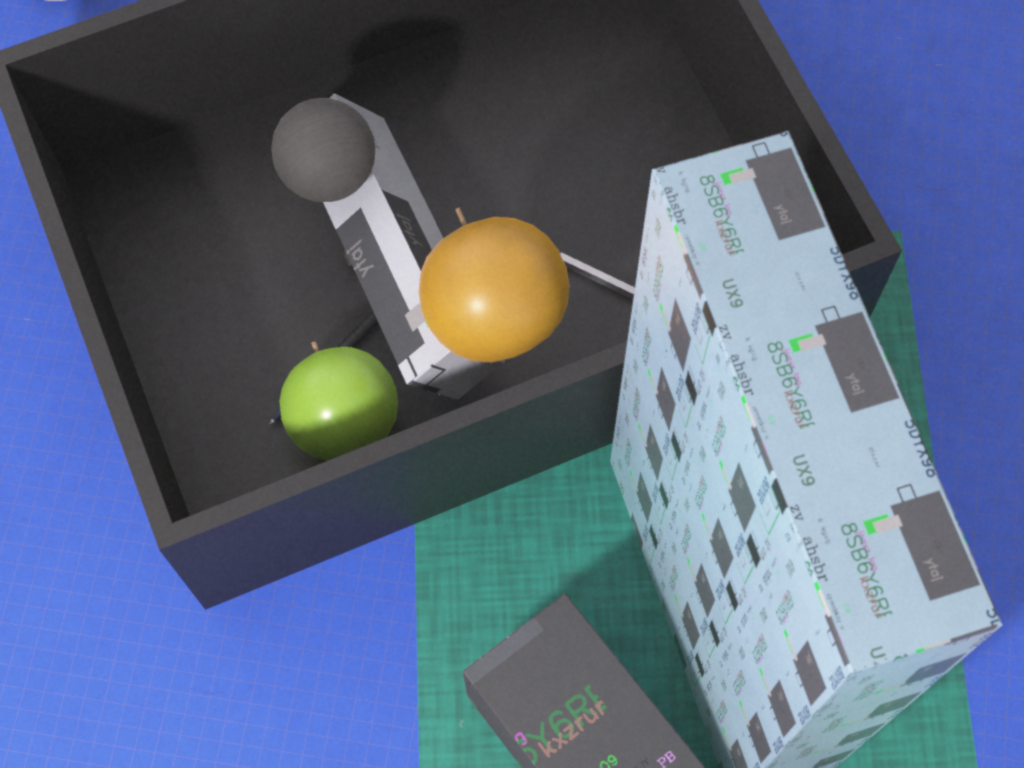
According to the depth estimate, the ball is 86.8cm from the camera.
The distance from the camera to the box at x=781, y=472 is 56.2cm.
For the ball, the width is 5.5cm.
